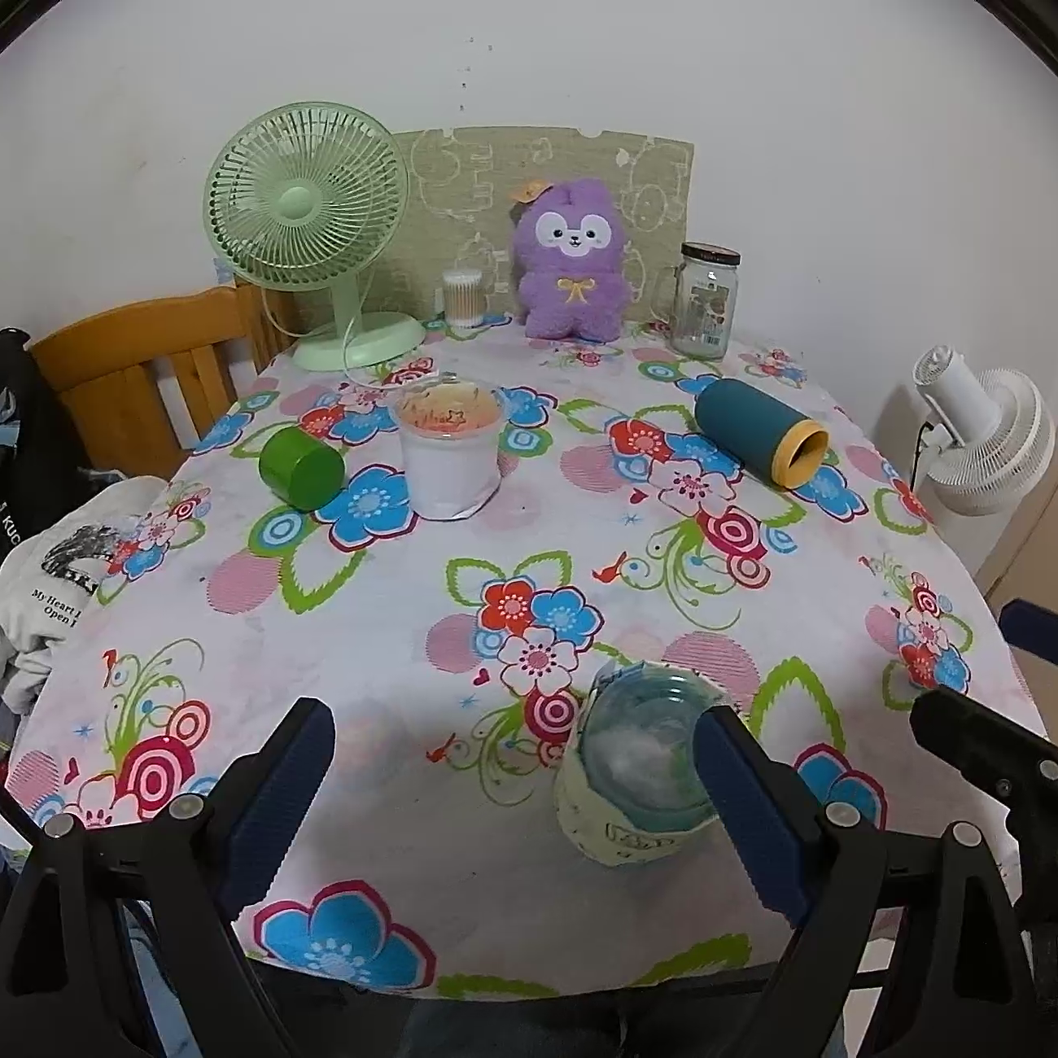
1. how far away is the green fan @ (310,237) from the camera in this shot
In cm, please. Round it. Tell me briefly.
The distance between the lens and the green fan @ (310,237) is 39 cm.
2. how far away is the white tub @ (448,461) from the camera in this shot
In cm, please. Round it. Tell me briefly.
The distance between the lens and the white tub @ (448,461) is 30 cm.
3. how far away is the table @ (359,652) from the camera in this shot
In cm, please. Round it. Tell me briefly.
The distance between the lens and the table @ (359,652) is 26 cm.
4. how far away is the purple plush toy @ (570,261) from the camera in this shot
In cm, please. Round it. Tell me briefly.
The distance between the lens and the purple plush toy @ (570,261) is 51 cm.
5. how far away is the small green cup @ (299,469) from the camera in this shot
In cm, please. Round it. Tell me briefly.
The distance between the lens and the small green cup @ (299,469) is 32 cm.
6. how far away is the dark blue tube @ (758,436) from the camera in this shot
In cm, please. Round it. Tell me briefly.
The distance between the lens and the dark blue tube @ (758,436) is 35 cm.
